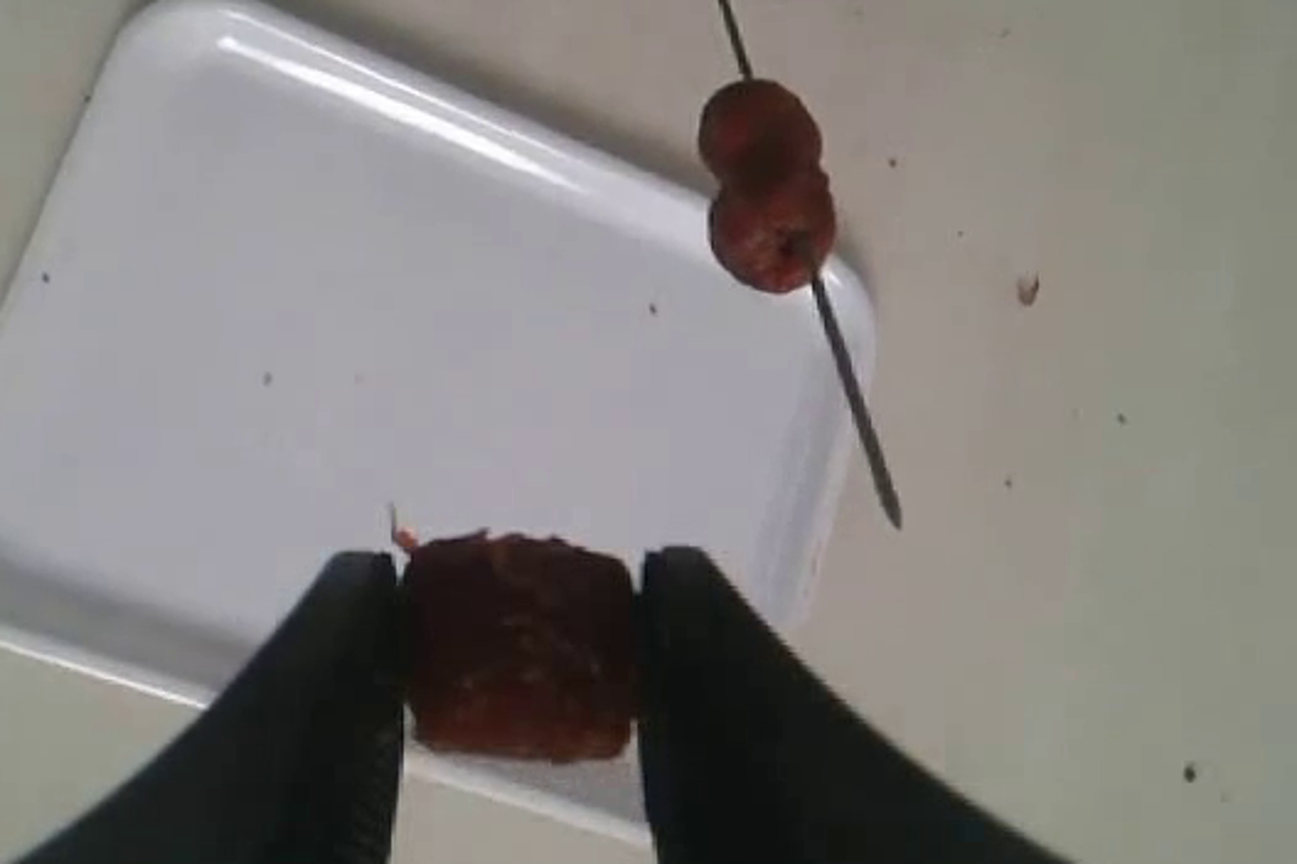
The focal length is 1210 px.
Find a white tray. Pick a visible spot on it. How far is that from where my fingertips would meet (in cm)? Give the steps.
Where the fingertips would meet: at (523, 641), depth ≈ 12.0 cm
White tray: at (323, 289), depth ≈ 37.1 cm
Forward = object depth − fingertip depth = 37.1 − 12.0 = 25.1 cm
Right of the fingertips ≈ -5.8 cm
Down from the fingertips ≈ -3.7 cm
Straight-line distance = √(forward² + right² + down²) = √(25.1² + (-5.8)² + (-3.7)²) = 26.0 cm
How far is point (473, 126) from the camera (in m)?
0.39
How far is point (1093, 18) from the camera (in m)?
0.46
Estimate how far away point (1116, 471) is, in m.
0.43
